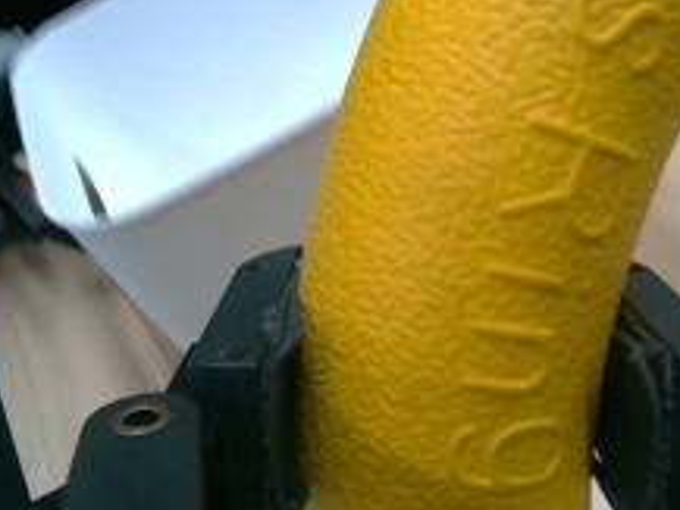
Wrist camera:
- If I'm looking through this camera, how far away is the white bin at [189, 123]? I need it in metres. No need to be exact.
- 0.40 metres
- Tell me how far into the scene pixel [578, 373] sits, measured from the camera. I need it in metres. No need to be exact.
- 0.07 metres
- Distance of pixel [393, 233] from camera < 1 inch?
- nope
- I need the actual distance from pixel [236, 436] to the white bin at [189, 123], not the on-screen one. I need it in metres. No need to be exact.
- 0.35 metres
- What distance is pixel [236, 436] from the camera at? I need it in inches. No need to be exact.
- 3 inches
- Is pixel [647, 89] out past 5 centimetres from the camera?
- yep
